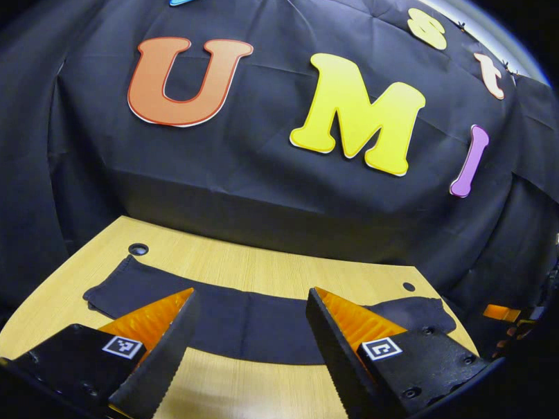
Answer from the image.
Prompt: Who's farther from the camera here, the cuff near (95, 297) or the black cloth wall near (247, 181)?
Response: the black cloth wall

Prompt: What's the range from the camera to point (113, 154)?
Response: ~449 millimetres

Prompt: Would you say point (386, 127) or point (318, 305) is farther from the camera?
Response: point (386, 127)

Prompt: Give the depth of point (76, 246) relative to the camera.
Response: ~529 millimetres

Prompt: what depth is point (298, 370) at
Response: ~280 millimetres

